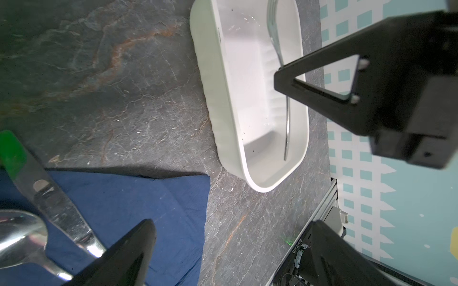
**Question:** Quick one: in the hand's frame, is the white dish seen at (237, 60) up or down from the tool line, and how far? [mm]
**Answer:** The gripper should go 78 mm up.

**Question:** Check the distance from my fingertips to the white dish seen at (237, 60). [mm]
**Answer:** Distance is 220 mm.

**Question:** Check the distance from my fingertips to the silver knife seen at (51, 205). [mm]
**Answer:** Distance is 141 mm.

